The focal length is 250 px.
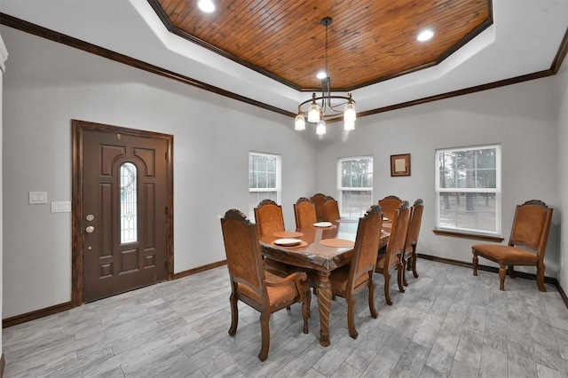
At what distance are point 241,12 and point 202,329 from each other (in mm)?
3108

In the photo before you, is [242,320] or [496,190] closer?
[242,320]

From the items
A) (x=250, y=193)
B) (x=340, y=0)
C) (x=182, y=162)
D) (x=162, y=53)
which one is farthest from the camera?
(x=250, y=193)

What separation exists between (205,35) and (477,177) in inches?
174

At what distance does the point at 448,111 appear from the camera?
4.15 m

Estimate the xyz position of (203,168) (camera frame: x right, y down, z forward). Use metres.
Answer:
(-1.23, -0.32, 3.85)

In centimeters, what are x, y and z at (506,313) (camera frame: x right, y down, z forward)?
(224, 126, 253)

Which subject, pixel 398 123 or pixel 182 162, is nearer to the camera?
pixel 182 162

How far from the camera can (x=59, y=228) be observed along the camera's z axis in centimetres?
262

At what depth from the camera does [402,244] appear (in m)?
3.00

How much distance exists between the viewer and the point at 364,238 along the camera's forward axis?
2.10 meters

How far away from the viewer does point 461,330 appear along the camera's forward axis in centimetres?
225

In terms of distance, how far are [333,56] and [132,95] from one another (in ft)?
8.75

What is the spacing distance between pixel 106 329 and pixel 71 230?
1134mm

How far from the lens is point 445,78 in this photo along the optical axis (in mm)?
3648

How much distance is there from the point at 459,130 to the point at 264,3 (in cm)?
353

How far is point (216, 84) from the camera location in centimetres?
384

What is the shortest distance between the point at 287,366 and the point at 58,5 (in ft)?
11.6

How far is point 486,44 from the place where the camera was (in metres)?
2.78

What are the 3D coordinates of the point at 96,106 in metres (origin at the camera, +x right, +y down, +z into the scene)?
(-2.13, -0.93, 2.85)

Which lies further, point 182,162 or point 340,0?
point 182,162

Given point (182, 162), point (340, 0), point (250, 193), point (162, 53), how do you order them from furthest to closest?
1. point (250, 193)
2. point (182, 162)
3. point (162, 53)
4. point (340, 0)

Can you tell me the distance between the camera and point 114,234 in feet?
9.81
